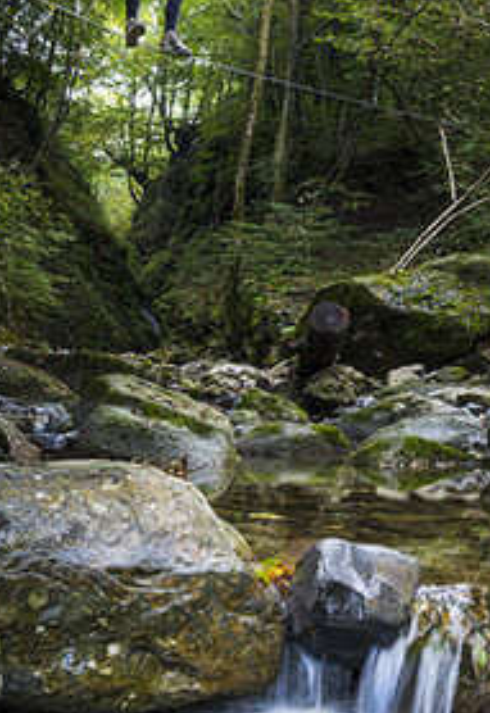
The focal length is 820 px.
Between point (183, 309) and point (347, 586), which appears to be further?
point (183, 309)

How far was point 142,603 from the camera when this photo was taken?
121 inches

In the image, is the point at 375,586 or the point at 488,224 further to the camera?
the point at 488,224

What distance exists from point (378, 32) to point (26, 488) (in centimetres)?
1574

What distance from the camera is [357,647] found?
139 inches

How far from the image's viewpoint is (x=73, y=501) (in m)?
3.28

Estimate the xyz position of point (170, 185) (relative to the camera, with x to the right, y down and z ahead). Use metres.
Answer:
(-2.36, -5.31, 27.54)

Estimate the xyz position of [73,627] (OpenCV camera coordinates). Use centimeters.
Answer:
(-64, 100, 295)

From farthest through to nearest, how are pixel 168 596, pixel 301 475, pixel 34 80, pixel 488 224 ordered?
pixel 34 80 → pixel 488 224 → pixel 301 475 → pixel 168 596

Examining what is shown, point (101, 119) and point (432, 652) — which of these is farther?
point (101, 119)

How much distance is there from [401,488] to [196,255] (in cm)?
1416

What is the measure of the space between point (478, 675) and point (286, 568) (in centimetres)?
129

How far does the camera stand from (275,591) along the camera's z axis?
3.56m

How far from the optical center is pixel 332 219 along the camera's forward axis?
19.0m

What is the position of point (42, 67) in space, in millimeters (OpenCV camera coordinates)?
(-4495, -6288, 19640)

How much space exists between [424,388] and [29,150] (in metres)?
10.8

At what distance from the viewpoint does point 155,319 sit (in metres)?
19.2

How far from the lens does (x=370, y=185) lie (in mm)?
20837

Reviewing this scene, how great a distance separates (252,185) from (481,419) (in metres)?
14.6

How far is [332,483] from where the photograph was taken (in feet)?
24.3

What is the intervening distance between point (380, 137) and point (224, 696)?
63.4 feet

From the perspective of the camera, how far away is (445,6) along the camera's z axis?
15.5 metres

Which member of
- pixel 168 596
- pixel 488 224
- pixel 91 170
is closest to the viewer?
pixel 168 596
